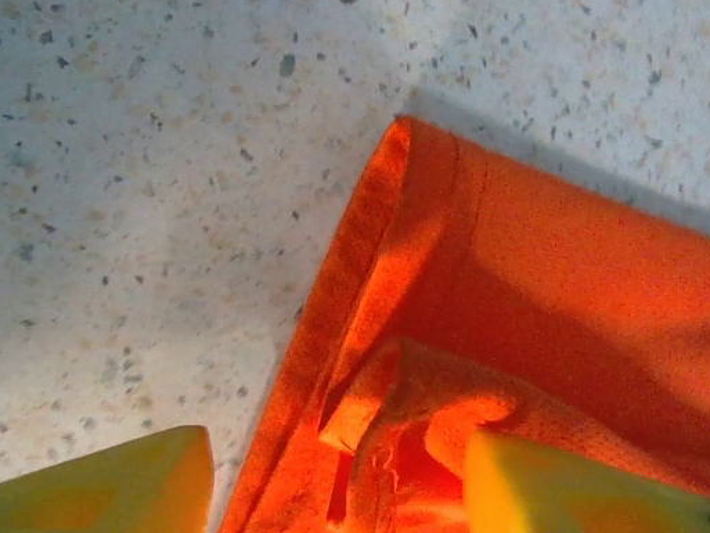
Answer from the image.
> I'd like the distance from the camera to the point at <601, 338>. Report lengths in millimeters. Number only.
131
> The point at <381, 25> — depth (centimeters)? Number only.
12.5
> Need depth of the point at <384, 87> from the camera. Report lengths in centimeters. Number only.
12.6
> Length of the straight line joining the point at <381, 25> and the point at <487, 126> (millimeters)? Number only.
35
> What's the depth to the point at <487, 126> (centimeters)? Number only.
13.2
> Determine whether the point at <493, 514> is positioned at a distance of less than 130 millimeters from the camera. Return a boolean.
true
